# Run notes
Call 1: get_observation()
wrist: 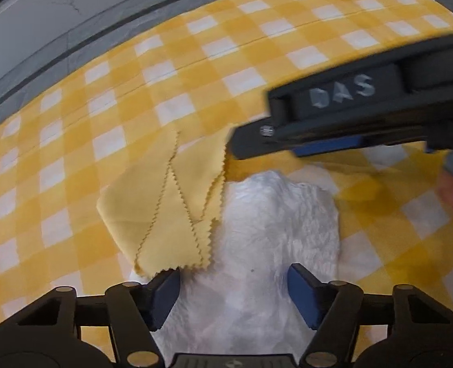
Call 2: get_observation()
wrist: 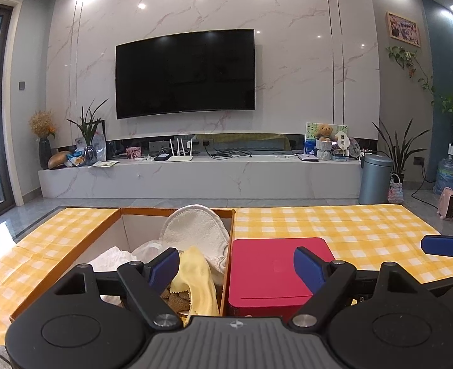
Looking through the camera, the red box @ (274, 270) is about twenty-three centimetres away.
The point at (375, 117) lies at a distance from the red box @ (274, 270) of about two hundred sixteen centimetres.
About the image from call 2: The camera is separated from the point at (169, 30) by one hundred seventy-three centimetres.
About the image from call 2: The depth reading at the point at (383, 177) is one hundred forty-nine centimetres.
